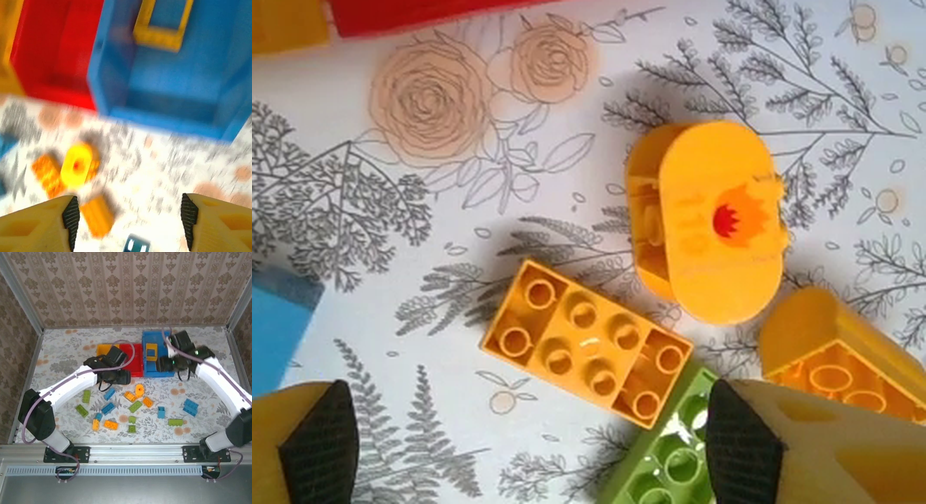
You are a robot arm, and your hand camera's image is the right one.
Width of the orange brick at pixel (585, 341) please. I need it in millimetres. around 31 millimetres
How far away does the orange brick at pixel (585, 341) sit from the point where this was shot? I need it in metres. around 0.21 metres
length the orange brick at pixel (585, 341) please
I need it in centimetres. around 6 centimetres
